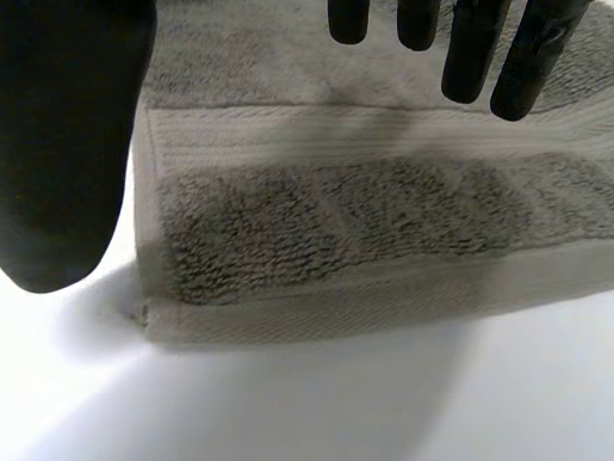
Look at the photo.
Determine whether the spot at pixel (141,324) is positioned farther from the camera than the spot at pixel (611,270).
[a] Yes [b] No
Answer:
b
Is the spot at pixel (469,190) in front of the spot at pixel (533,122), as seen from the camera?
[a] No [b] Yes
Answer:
b
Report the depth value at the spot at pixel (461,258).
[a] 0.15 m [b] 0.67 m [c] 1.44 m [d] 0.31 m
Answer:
a
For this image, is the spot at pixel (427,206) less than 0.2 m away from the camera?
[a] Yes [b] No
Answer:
a
